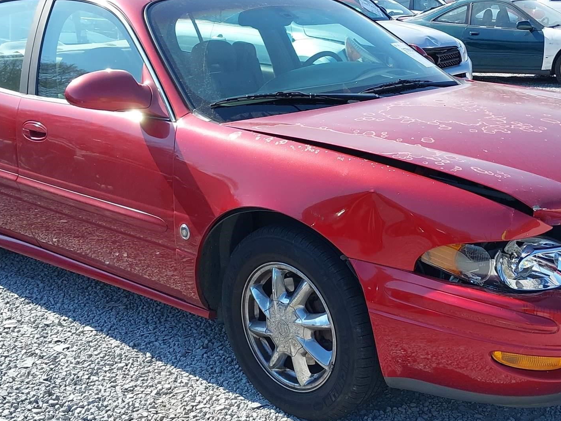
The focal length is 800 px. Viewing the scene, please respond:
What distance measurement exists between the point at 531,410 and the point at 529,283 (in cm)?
90

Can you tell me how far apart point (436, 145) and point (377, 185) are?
0.31 m

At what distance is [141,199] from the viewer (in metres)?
3.38

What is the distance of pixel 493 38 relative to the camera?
41.4 ft

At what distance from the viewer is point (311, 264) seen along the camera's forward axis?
109 inches

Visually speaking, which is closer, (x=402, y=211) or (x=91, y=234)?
(x=402, y=211)

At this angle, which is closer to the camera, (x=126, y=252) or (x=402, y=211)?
(x=402, y=211)

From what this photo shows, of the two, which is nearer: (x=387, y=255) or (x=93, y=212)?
(x=387, y=255)

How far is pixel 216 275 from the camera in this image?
333 centimetres

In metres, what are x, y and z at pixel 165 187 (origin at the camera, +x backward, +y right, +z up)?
(-3.27, -0.46, 0.09)

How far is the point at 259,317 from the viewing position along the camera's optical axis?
3091 mm

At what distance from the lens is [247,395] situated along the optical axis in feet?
10.7

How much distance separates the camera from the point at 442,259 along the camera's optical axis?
249cm

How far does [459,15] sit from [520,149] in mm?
11091

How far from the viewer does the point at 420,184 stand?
2523mm

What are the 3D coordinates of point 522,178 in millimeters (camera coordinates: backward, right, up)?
(-2483, 763, 102)

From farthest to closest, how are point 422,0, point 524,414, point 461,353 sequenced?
point 422,0 > point 524,414 > point 461,353

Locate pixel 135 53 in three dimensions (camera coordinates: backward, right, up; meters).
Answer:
(-3.51, -0.63, 0.68)

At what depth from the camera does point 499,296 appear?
239 centimetres

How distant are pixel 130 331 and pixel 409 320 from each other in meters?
1.80

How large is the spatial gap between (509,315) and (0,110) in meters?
2.82

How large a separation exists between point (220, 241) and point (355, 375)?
2.70 feet

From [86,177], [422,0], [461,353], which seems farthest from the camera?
[422,0]
